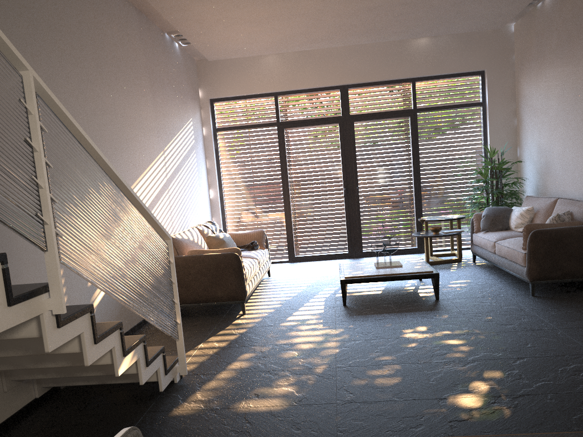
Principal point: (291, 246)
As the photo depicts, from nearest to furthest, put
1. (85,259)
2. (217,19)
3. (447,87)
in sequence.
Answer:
(85,259)
(217,19)
(447,87)

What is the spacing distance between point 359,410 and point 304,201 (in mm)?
6042

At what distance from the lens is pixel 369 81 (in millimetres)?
8259

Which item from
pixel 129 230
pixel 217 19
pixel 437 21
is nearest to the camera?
pixel 129 230

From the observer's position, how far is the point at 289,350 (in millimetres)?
4150

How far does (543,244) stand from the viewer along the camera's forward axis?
5063 mm

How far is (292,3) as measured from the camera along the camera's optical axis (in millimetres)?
5815

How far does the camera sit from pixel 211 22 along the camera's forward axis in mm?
6239

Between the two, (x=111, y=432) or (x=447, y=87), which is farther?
(x=447, y=87)

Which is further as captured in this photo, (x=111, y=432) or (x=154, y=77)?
(x=154, y=77)

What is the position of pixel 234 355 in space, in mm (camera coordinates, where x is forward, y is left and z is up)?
(4131, 469, -899)

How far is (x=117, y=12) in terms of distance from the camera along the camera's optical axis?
5318mm

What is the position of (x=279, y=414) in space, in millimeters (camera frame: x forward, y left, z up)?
(3000, 69, -1002)

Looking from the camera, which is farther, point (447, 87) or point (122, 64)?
point (447, 87)

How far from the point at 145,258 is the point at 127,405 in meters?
1.02

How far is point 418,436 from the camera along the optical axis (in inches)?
103

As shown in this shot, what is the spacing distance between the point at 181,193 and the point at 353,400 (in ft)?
15.5

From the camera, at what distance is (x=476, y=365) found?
3.50 meters

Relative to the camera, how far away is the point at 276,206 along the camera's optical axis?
28.9 feet

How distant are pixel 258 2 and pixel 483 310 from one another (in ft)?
13.6

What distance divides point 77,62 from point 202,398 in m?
3.08

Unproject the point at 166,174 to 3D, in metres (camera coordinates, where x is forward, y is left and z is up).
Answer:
(6.49, 1.61, 0.93)

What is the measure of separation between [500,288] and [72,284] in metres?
4.40
